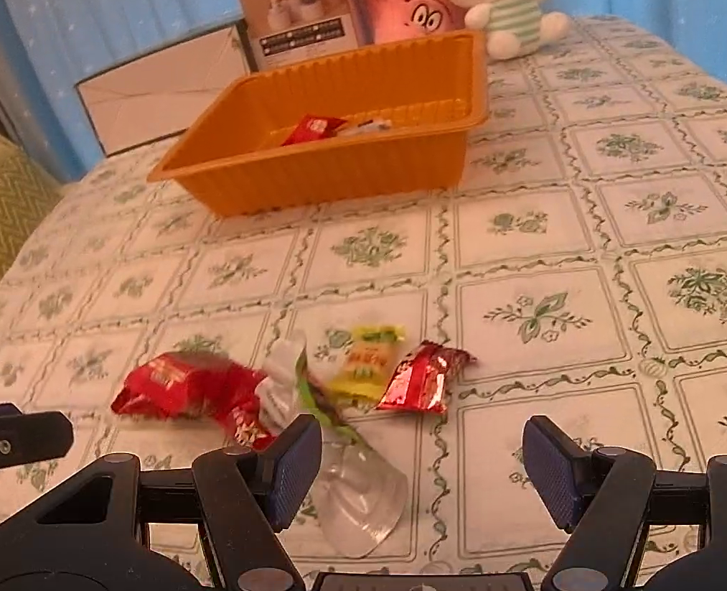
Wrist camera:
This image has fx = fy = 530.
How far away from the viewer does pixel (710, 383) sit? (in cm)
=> 20.4 centimeters
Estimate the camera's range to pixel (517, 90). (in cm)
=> 49.8 centimeters
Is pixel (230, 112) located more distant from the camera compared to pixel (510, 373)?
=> Yes
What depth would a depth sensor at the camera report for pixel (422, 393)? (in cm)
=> 23.9 centimeters
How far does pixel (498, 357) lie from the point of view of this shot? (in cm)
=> 25.7 centimeters
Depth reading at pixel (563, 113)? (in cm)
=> 43.4 centimeters
